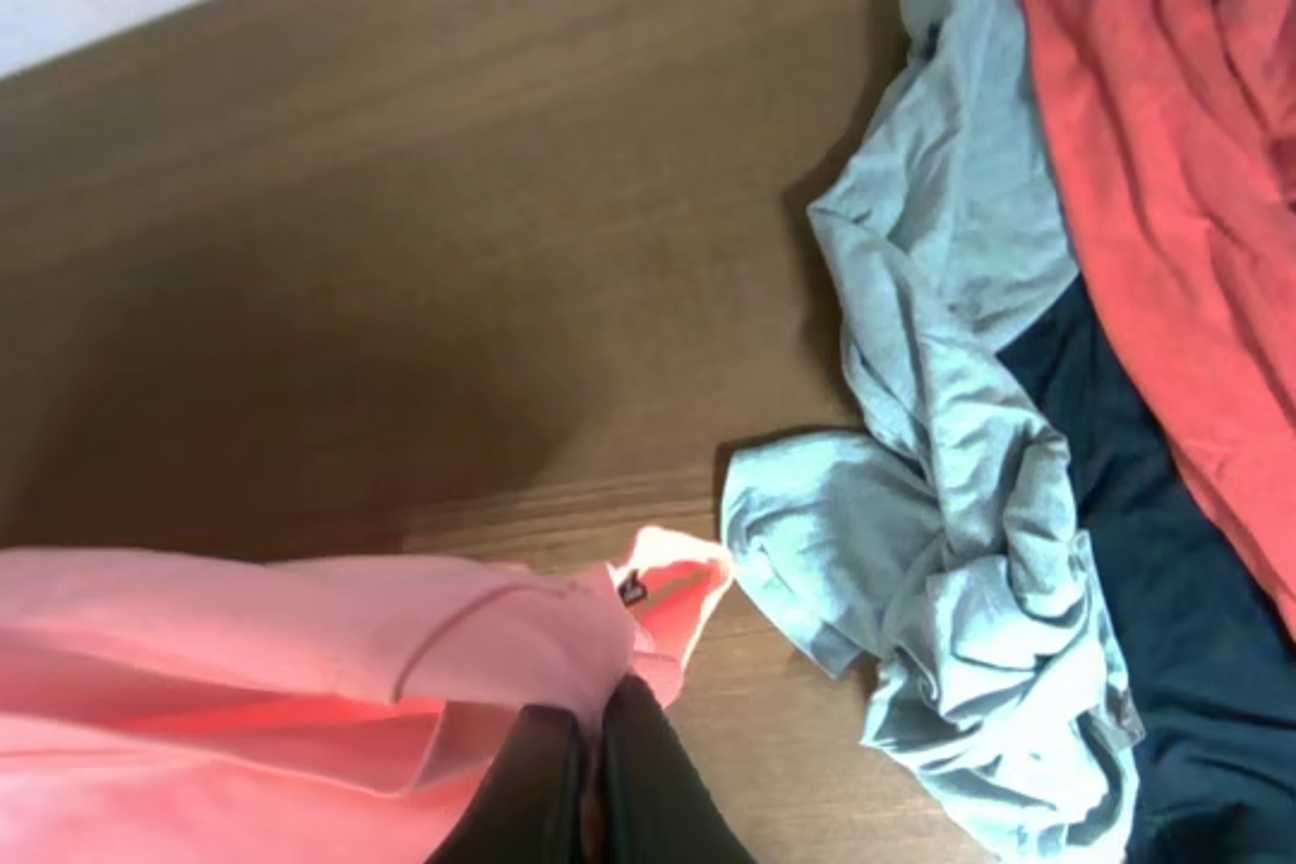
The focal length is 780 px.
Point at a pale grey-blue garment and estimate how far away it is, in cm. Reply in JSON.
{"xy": [913, 550], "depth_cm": 40.5}
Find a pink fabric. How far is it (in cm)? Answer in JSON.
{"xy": [1201, 92], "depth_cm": 36.9}
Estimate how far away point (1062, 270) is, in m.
0.411
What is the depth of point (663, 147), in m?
0.469
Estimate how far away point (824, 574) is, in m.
0.427
